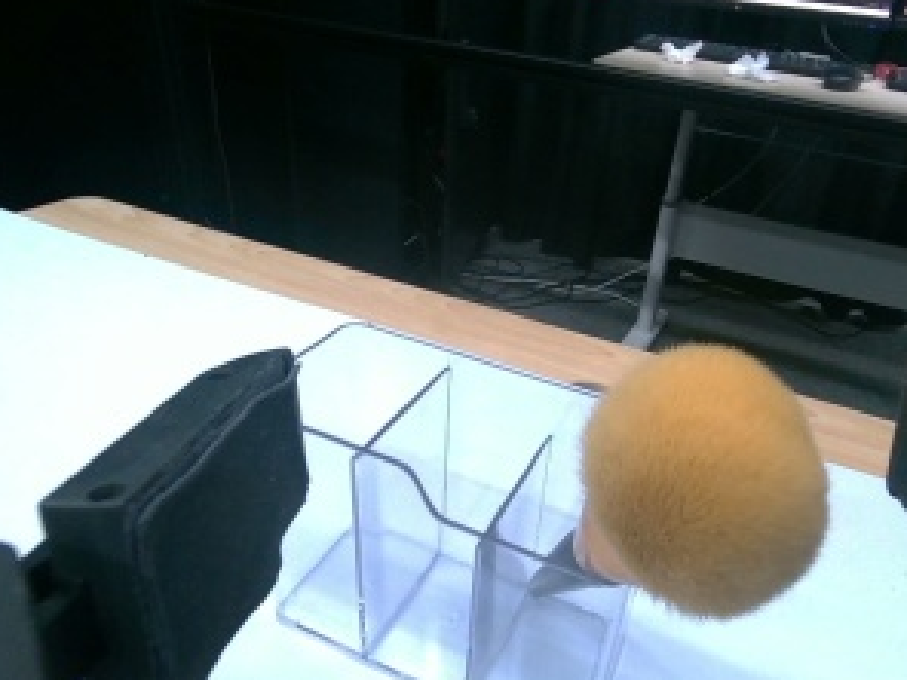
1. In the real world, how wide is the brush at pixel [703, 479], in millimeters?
40 mm
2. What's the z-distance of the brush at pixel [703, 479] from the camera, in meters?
0.099 m
